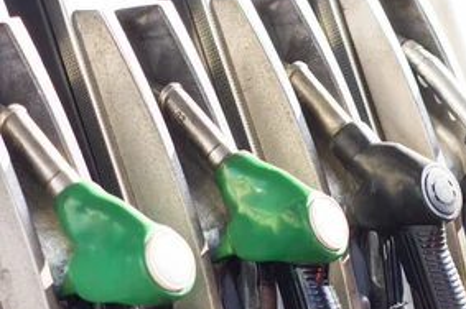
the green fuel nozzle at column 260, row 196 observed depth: 2.14 m
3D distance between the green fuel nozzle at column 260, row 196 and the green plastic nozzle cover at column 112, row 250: 0.19 m
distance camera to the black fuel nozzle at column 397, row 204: 2.22 m
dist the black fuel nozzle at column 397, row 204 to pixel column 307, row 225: 0.15 m
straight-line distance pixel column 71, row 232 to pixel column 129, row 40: 0.32 m
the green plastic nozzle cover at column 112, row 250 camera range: 2.02 m
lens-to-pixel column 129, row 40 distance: 2.28 m
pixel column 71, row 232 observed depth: 2.05 m
